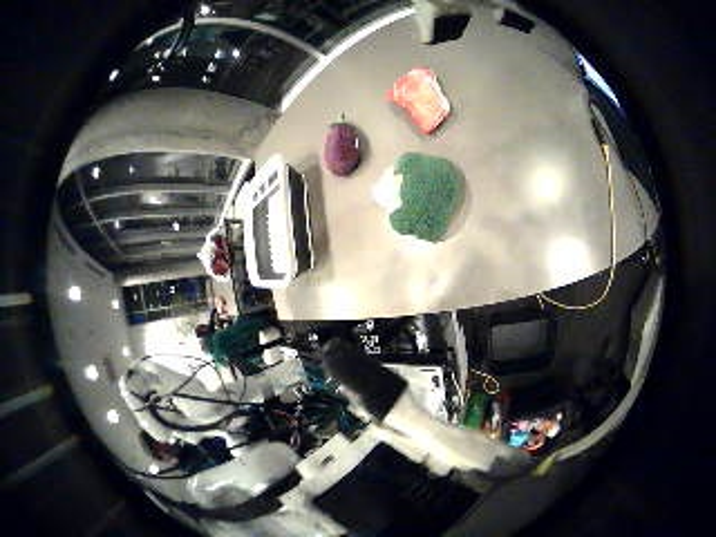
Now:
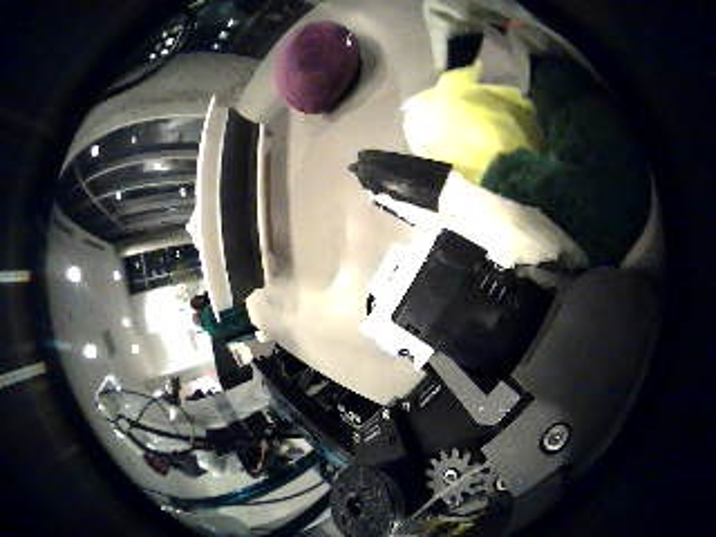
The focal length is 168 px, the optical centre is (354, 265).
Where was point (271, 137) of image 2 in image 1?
[308, 182]
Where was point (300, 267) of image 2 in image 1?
[336, 251]
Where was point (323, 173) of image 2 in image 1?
[347, 203]
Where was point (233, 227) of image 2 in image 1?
[297, 231]
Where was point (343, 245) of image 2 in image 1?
[360, 233]
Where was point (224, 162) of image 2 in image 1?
[291, 196]
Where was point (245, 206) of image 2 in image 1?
[301, 221]
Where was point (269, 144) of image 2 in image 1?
[306, 187]
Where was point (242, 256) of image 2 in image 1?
[301, 248]
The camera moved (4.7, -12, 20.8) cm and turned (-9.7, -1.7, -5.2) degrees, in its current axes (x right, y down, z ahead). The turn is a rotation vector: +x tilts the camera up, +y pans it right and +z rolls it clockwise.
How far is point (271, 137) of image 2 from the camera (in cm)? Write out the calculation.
Match in image 1: (308, 182)
Lens distortion: too large to triangulate
Depth by eye ≈ 25.0 cm
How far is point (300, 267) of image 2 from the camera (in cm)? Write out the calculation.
Match in image 1: (336, 251)
Lens distortion: small
With the camera's turn undone = (336, 251) rotated by (9.7, 1.7, 5.2) degrees = (343, 220)
Disparity in y = 220 − 267 = -47 px
Pixels from centre = 220 − 265 = -45 px
Depth = (focal length × move down − pixels from centre × move ahead) ÷ disparity = (168 × (-12) − (-45) × 20.8) ÷ (-47) = (-2016 − (-936)) ÷ (-47) = -1080 ÷ (-47) = 23.0 cm
